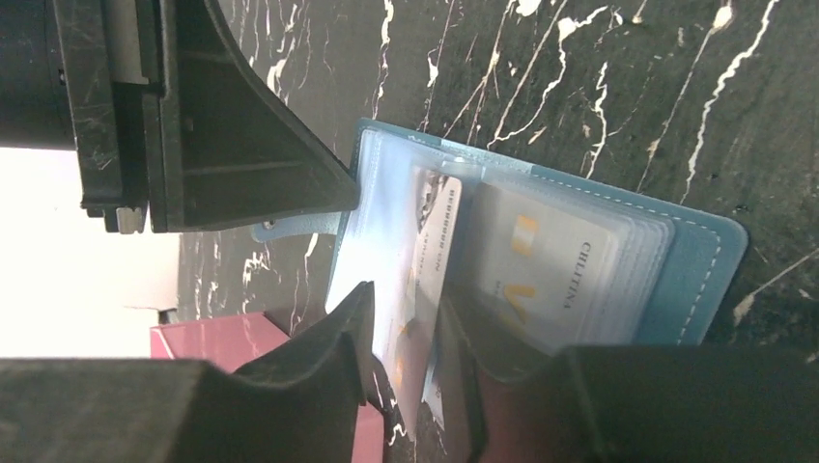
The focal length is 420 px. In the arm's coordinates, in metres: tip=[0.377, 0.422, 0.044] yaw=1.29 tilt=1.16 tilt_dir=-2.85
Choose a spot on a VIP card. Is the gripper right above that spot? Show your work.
VIP card: pixel (437, 242)
Spot straight below the gripper: (409, 283)
Error right in the image ≈ 0.018 m
Error up in the image ≈ 0.016 m
Image right, in the arm's axes = (cos(yaw), sin(yaw)) = (cos(1.29), sin(1.29)) = (0.277, 0.961)
Image up, in the arm's axes = (-sin(yaw), cos(yaw)) = (-0.961, 0.277)
Move = error right × image right + error up × image up = 0.018 × (0.277, 0.961) + 0.016 × (-0.961, 0.277) = (-0.010, 0.022) m
Target = tip + move = (0.377, 0.422) + (-0.010, 0.022) = (0.367, 0.444) m
Length of the move = √((-0.010)² + 0.022²) = 0.024 m
Lined up (within 0.02 m)? 0.024 ≥ 0.02, so no
